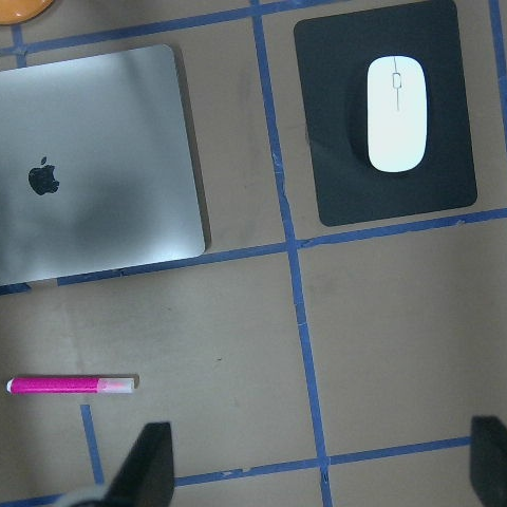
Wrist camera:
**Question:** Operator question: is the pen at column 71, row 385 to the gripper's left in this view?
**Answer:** yes

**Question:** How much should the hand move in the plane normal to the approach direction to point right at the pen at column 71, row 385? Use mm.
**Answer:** 235 mm left, then 114 mm down

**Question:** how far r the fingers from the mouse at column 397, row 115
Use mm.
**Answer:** about 381 mm

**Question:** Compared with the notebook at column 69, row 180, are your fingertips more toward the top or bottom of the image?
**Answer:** bottom

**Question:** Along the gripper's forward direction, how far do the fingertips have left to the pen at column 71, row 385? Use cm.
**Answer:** about 33.9 cm

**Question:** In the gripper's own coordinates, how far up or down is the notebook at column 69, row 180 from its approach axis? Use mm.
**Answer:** 98 mm up

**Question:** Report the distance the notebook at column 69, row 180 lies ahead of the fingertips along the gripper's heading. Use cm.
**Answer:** about 34.3 cm

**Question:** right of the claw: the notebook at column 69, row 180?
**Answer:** no

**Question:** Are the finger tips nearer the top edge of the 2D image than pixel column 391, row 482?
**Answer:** yes

